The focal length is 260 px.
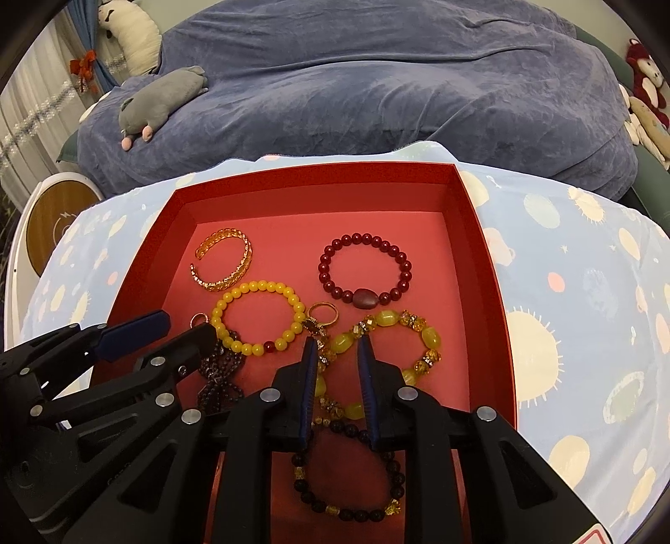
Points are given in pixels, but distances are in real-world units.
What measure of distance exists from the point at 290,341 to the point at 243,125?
687mm

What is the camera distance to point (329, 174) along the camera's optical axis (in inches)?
7.22

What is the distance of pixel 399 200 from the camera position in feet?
0.643

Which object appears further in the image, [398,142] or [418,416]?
[398,142]

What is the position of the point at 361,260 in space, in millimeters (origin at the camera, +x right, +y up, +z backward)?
(18, 15, -186)

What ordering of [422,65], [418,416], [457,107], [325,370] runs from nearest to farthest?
[418,416], [325,370], [457,107], [422,65]

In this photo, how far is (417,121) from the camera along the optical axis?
53.7 centimetres

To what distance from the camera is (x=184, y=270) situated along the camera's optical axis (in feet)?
0.676

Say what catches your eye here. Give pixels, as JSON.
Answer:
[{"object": "black bead bracelet", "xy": [347, 473]}, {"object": "chunky yellow-and-gold bracelet", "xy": [385, 356]}]

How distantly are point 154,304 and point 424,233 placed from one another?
228 mm

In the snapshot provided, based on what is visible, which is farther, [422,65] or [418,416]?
[422,65]

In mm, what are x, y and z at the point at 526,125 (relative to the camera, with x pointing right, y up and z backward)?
(510, 421, -461)

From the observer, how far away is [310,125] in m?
0.583

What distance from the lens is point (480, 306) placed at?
5.00 inches

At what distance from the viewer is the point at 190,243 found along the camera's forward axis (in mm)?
222

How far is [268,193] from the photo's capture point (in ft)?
0.661

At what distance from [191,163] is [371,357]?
2.825ft

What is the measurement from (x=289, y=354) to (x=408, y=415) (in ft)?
0.328
